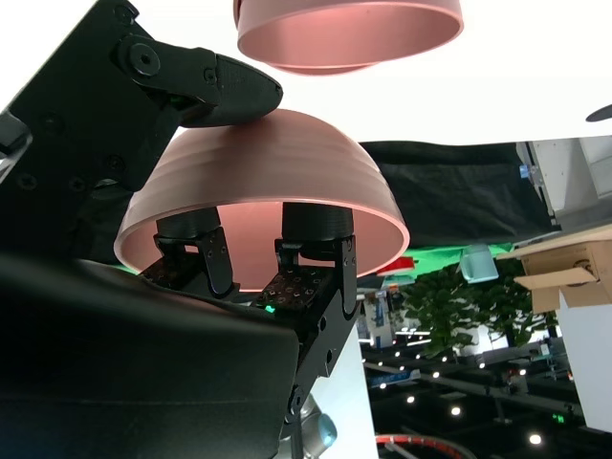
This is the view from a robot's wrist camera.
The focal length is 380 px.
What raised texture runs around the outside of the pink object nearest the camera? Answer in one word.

Ridges

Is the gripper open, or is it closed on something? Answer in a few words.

Closed on something

Compute the depth of the spot at [513, 151] in camera coordinates. A rough figure will do. Tell me briefly.

Roughly 1.0 m from the viewpoint.

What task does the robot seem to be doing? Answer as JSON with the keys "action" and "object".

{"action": "picking up or stacking", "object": "pink bowl"}

Let me know the depth of the held bowl at [259, 196]. A rough figure will do. Tell me briefly.

Close to 0.1 m.

Is it the spot at [92, 35] or the spot at [508, 387] that's closer to the camera? Tell me briefly.

The closer one is the spot at [92, 35].

please estimate depth for the spot at [562, 251]
A rough figure will do. Tell me briefly.

That's 2.1 m.

